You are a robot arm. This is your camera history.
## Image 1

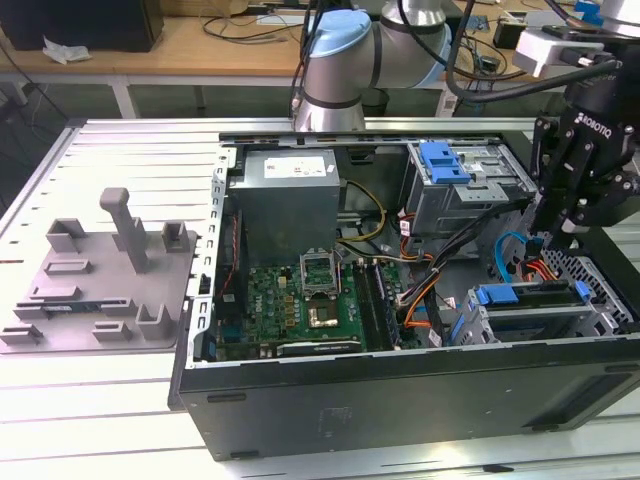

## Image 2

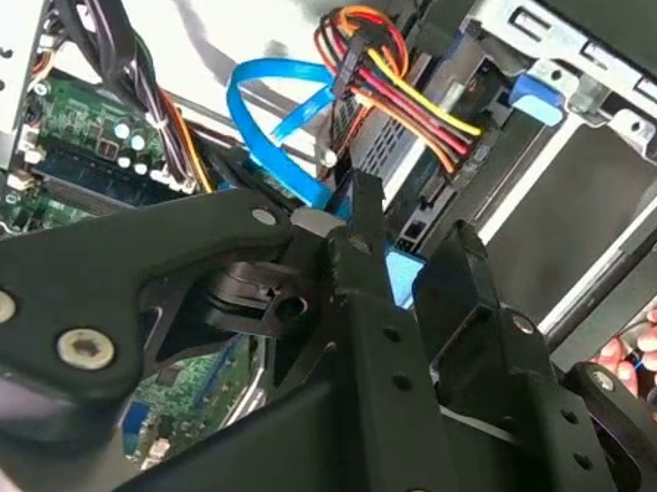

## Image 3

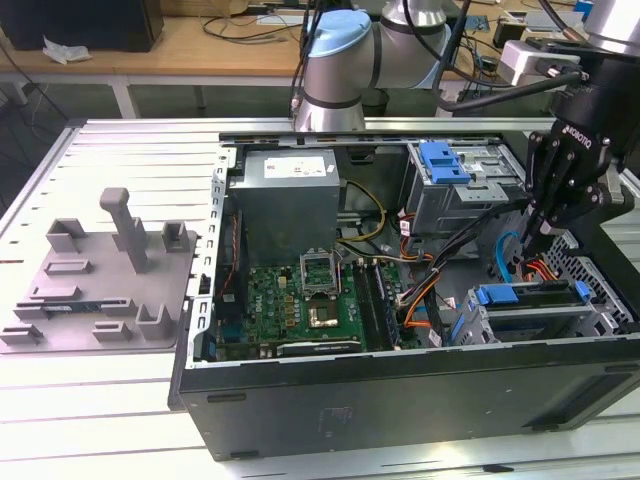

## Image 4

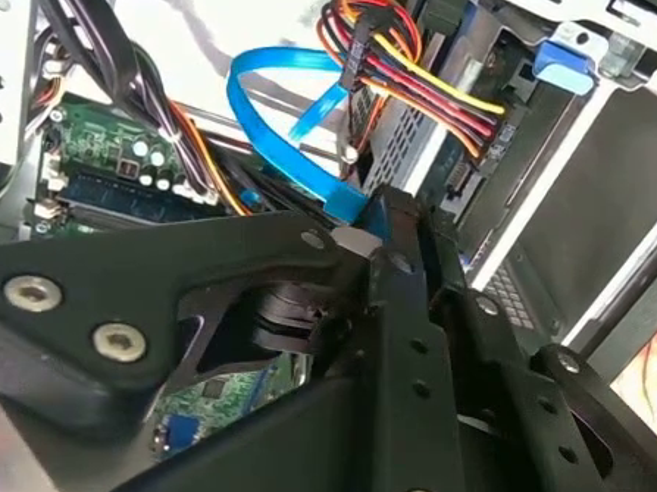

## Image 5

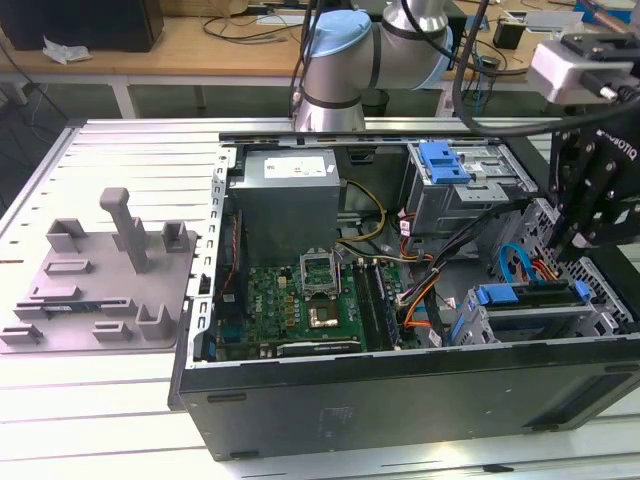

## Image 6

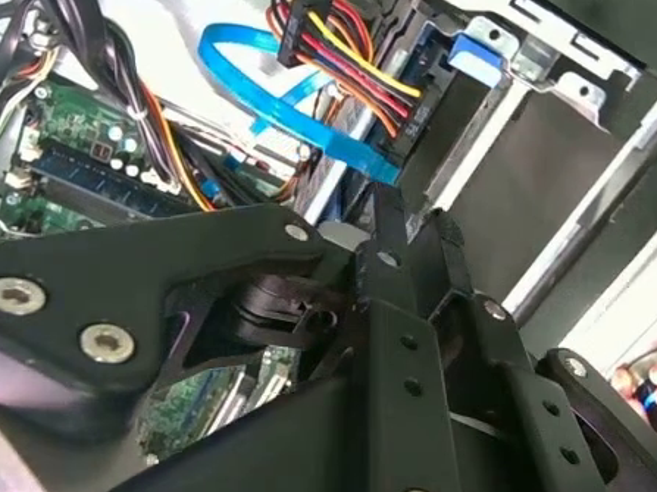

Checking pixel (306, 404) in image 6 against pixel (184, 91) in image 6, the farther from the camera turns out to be pixel (184, 91) in image 6.
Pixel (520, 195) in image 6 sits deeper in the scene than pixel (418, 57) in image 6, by 0.09 m.
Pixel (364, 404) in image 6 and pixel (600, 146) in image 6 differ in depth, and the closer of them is pixel (364, 404) in image 6.
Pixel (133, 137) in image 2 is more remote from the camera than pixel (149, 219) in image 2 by 0.23 m.
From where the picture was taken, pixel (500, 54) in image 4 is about 0.18 m away.
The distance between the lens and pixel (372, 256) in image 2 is 0.12 m.
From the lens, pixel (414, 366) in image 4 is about 0.09 m away.
